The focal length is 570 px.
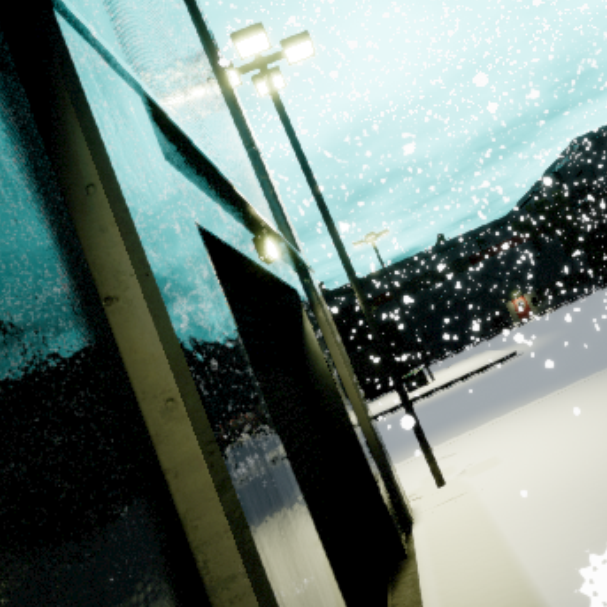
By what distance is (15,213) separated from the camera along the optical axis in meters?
2.09

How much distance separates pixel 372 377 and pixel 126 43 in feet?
131

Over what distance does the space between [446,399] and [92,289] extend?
25.0 meters

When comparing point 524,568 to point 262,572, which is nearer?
point 262,572

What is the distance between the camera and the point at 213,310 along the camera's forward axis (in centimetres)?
311

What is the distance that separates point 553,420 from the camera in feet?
39.5

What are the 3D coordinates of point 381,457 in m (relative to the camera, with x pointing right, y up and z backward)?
(1.43, -2.66, -9.99)

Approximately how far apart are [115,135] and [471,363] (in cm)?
3416

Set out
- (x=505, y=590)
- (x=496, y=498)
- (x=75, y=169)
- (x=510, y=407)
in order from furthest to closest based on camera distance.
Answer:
(x=510, y=407)
(x=496, y=498)
(x=505, y=590)
(x=75, y=169)

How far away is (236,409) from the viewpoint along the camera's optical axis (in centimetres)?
279

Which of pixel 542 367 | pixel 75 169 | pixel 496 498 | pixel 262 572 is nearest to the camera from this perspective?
pixel 262 572

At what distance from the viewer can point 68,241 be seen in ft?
7.79

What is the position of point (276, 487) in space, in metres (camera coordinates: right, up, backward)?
(-0.10, -0.89, -2.90)

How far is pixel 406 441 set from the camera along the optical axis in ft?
65.0

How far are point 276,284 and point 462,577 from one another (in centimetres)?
449

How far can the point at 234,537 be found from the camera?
2280 millimetres

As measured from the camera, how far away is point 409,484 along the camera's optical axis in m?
12.6

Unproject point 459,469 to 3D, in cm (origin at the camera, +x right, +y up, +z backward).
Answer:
(334, -348, -1179)

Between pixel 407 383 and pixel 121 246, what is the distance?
108 feet

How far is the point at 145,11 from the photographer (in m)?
6.39

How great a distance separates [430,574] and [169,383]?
254 inches

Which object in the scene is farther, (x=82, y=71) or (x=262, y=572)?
(x=82, y=71)

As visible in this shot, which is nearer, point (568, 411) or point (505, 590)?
point (505, 590)
